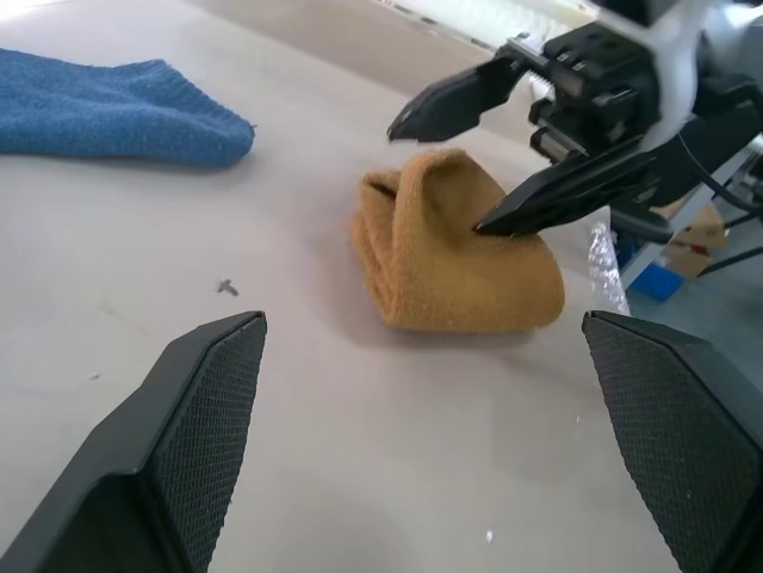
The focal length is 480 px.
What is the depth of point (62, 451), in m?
0.113
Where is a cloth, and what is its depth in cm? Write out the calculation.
Location: (444, 277)
Endpoints: (419, 155), (482, 331)
Size in pixels = √((482 − 419)² + (331 − 155)²) = 187 px
Real size ≈ 7.5 cm
Depth = focal length × real size ÷ size in pixels = 480 × 7.5 ÷ 187 = 19.3 cm
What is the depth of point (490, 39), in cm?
39.4
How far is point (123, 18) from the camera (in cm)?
29.8
